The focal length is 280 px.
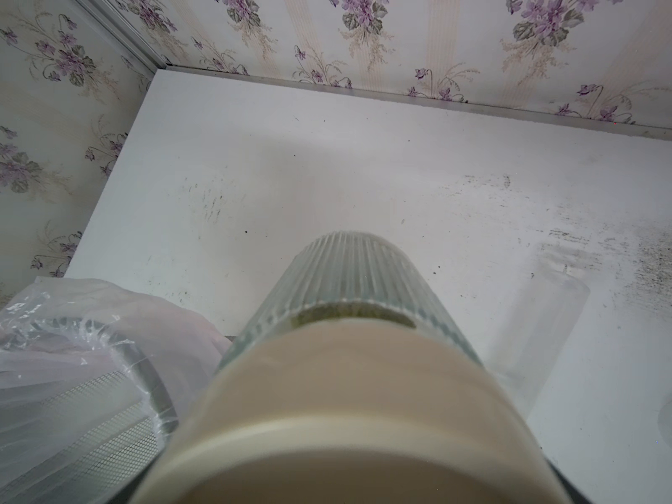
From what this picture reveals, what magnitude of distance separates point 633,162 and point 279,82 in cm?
58.4

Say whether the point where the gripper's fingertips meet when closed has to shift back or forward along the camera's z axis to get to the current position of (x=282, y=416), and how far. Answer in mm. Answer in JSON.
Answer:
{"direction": "back", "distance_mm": 50}

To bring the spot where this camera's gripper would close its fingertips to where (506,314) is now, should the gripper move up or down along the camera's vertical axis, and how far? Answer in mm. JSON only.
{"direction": "down", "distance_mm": 26}

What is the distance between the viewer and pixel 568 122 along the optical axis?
39.2cm

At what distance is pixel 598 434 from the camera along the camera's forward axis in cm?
30.6

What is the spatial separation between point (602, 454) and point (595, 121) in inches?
16.03

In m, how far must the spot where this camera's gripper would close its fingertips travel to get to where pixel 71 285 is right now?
0.238

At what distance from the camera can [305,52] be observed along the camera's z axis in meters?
0.511

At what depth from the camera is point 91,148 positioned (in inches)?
24.89

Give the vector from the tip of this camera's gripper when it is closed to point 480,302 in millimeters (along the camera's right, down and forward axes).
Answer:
(190, 13, 275)

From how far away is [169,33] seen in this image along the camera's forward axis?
0.586m

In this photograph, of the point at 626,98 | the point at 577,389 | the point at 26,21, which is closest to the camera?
the point at 577,389

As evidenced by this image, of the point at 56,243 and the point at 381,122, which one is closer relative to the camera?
the point at 381,122

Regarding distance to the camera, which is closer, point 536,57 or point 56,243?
point 536,57

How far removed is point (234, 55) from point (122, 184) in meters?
0.336

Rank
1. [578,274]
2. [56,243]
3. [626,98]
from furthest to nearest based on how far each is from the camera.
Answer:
[56,243]
[626,98]
[578,274]

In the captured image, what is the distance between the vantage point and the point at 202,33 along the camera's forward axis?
55.7 centimetres

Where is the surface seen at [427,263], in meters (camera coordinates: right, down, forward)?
(0.133, 0.015, 0.401)

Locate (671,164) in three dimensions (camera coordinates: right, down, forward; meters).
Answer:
(0.439, -0.107, 0.341)

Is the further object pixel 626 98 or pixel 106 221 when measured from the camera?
pixel 106 221

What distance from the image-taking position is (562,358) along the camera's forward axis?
1.088 feet

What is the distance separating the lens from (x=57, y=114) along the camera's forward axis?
571 mm

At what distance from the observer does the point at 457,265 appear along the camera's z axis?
0.389 m

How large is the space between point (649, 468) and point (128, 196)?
0.881 m

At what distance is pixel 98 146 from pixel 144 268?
1.002ft

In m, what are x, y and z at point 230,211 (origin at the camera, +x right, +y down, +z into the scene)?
(-0.187, -0.068, 0.518)

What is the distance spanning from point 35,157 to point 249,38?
1.476 ft
